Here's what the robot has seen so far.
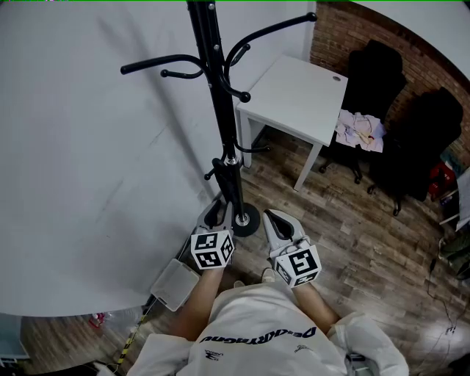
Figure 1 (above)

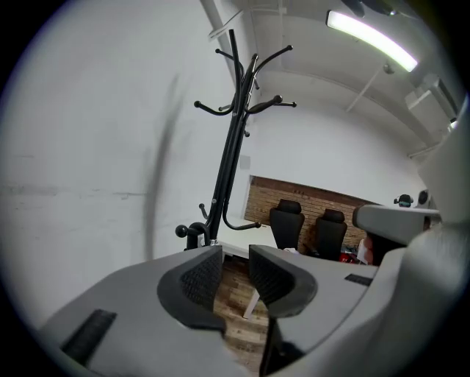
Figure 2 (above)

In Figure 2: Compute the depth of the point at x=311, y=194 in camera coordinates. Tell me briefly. 1.654 m.
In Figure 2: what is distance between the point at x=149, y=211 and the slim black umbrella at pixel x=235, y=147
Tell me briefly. 0.422 m
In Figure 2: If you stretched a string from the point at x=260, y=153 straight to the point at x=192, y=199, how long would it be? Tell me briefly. I get 1.443 m.
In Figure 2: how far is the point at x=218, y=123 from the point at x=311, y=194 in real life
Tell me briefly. Looks like 1.775 m.
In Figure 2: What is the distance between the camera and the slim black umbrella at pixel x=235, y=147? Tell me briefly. It's roughly 0.302 m from the lens.
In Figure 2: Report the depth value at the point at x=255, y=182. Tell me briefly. The point at x=255, y=182 sits about 1.886 m away.
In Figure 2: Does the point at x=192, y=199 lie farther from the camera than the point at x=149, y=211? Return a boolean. true
